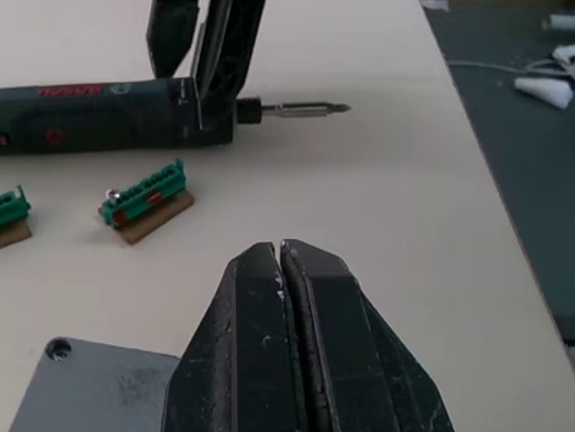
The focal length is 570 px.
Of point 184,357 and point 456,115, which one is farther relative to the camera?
point 456,115

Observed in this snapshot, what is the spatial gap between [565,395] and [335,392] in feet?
0.647

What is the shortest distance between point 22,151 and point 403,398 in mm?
270

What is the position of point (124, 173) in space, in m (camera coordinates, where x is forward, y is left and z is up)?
(0.283, 0.084, 0.022)

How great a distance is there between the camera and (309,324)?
69mm

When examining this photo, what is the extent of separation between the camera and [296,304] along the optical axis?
0.074 metres

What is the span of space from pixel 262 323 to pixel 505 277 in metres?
0.216

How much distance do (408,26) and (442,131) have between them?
11.9 cm

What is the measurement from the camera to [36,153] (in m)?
0.287

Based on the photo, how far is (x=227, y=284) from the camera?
7.6cm

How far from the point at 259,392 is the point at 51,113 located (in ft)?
0.815

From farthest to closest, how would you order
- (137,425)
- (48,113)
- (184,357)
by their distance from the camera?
(48,113) → (137,425) → (184,357)

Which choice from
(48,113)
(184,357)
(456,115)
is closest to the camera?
(184,357)

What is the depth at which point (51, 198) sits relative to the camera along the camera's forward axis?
268mm

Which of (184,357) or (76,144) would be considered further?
(76,144)

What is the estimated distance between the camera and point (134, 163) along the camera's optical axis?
289 millimetres

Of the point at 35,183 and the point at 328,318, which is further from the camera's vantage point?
the point at 35,183

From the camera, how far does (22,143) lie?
0.275m

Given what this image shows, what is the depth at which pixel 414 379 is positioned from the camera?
0.067m

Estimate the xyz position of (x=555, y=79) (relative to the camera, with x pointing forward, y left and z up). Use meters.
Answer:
(1.419, -0.638, 0.326)

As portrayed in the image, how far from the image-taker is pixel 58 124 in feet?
0.891

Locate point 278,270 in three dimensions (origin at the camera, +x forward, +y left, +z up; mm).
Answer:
(79, 1, -7)

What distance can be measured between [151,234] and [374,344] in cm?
20.5
